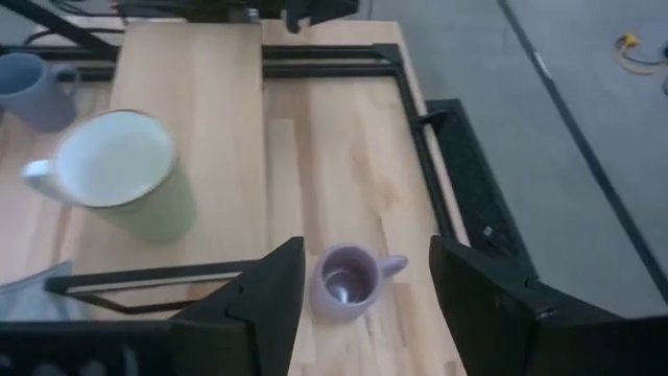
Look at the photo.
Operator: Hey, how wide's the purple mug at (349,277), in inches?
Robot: Just about 3.2 in.
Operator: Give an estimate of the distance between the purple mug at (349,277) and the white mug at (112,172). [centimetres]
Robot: Roughly 30.3 cm in a straight line.
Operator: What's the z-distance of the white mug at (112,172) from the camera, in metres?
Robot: Roughly 0.274 m from the viewpoint.
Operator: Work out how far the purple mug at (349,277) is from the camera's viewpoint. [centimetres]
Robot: Around 45.9 cm.
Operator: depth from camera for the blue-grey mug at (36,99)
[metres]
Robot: That's 0.512 m.
